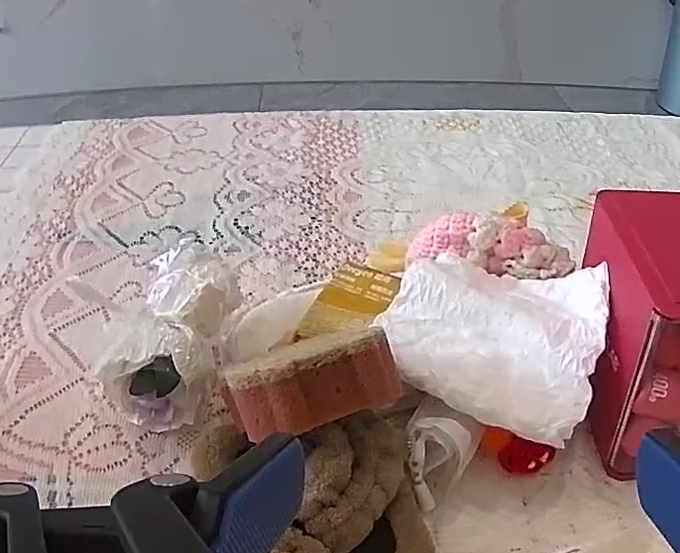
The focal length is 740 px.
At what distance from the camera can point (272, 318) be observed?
48.0 centimetres

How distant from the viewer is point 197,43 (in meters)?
1.847

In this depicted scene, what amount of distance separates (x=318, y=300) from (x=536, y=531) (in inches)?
7.61

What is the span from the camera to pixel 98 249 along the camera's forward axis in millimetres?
566

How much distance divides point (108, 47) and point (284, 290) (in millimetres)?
1561

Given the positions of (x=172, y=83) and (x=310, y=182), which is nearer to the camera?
(x=310, y=182)

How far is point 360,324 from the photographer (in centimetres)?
42.8

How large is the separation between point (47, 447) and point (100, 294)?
0.145 meters

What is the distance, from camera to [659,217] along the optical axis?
1.239 feet

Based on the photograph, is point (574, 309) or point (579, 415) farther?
point (574, 309)

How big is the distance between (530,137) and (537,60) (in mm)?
1302

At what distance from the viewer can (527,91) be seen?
1.913m

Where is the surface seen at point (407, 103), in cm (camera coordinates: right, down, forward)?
(16.7, -44.1, 184.7)

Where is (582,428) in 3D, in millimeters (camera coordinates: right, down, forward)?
(139, 90, 409)

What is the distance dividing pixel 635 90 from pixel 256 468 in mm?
2088

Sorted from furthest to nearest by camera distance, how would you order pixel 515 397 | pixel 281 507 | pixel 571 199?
pixel 571 199 → pixel 515 397 → pixel 281 507

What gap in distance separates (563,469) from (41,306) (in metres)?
0.372

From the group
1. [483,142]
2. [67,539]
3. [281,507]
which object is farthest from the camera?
[483,142]

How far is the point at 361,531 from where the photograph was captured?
32.4 centimetres

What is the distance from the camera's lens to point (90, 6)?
1.773 metres

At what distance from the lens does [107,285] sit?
53.0 centimetres

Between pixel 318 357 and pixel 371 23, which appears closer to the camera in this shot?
pixel 318 357

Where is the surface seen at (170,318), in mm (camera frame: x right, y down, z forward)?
(-98, 24, 415)
